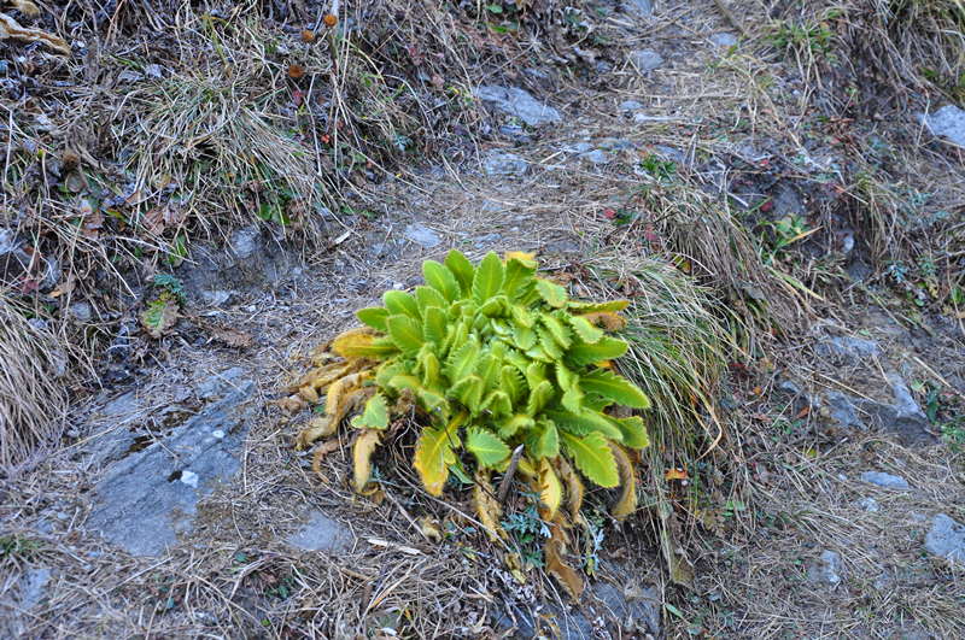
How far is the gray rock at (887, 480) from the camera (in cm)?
334.2
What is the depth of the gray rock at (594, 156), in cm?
393.5
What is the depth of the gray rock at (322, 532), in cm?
209.4
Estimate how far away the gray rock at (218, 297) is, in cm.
287.1
